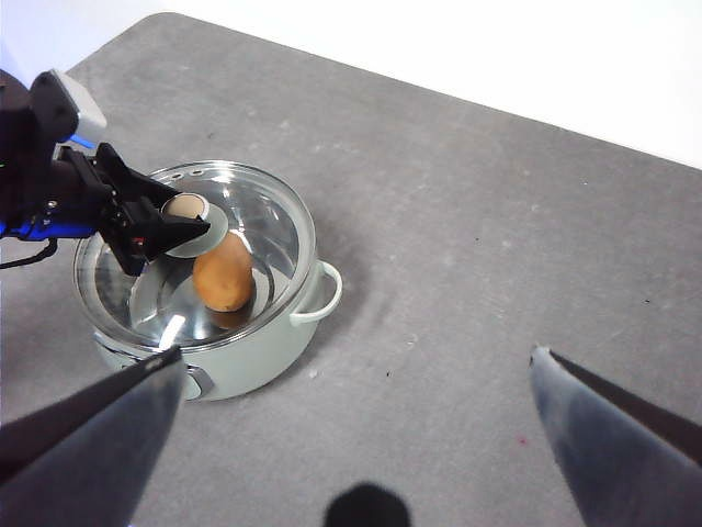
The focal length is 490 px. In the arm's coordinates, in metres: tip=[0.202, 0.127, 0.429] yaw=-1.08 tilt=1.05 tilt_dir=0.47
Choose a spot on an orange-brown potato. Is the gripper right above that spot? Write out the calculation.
Orange-brown potato: at (224, 275)
Where the gripper would land: below the picture
Offset right in the picture ≈ -0.127 m
Offset up in the picture ≈ 0.254 m
Picture right, in the arm's axes = (cos(yaw), sin(yaw)) = (cos(-1.08), sin(-1.08)) = (0.471, -0.882)
Picture up, in the arm's axes = (-sin(yaw), cos(yaw)) = (0.882, 0.471)
Move = offset right × picture right + offset up × picture up = -0.127 × (0.471, -0.882) + 0.254 × (0.882, 0.471) = (0.164, 0.232) m
New position = tip + move = (0.202, 0.127) + (0.164, 0.232) = (0.366, 0.359) m
Length of the move = √(0.164² + 0.232²) = 0.284 m
Lined up (within 0.02 m)? 0.284 ≥ 0.02, so no
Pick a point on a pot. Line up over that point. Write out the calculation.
Pot: at (247, 362)
Where the gripper would land: below the picture
Offset right in the picture ≈ -0.092 m
Offset up in the picture ≈ 0.161 m
Picture right, in the arm's axes = (cos(yaw), sin(yaw)) = (cos(-1.08), sin(-1.08)) = (0.471, -0.882)
Picture up, in the arm's axes = (-sin(yaw), cos(yaw)) = (0.882, 0.471)
Move = offset right × picture right + offset up × picture up = -0.092 × (0.471, -0.882) + 0.161 × (0.882, 0.471) = (0.099, 0.157) m
New position = tip + move = (0.202, 0.127) + (0.099, 0.157) = (0.301, 0.284) m
Length of the move = √(0.099² + 0.157²) = 0.186 m
Lined up to begin with (within 0.02 m)? 0.186 ≥ 0.02, so no
